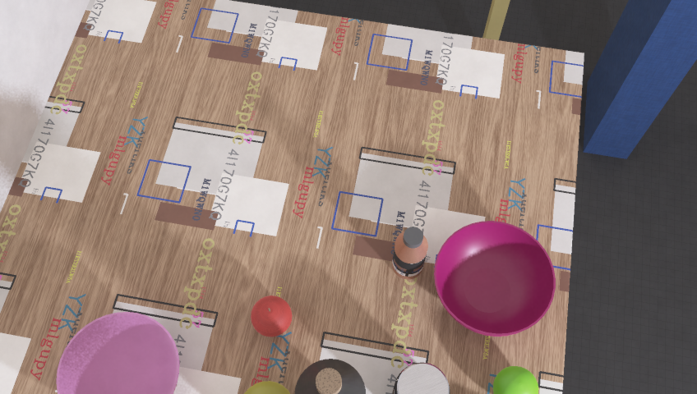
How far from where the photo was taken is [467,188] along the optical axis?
4.293 feet

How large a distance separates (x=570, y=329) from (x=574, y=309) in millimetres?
60

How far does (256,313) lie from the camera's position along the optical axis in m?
1.158

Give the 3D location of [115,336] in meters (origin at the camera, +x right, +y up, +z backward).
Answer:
(-0.361, -0.217, -1.172)

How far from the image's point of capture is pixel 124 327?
116.8 centimetres

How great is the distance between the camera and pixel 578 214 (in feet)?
7.479

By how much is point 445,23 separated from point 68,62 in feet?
4.881

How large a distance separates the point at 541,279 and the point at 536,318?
75 mm

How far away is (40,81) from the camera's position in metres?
1.350

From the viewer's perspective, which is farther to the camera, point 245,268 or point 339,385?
point 245,268

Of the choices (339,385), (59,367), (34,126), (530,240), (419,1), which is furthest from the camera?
(419,1)

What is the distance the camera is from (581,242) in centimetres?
224.1

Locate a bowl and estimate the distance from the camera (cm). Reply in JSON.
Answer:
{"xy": [494, 278], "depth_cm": 123.4}

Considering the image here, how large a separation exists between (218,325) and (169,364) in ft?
0.320

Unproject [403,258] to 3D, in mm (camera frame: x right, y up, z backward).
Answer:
(84, -95, -1162)

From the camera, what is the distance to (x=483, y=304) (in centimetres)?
121.5

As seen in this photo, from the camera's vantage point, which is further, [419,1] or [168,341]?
[419,1]

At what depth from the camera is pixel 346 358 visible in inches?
46.54
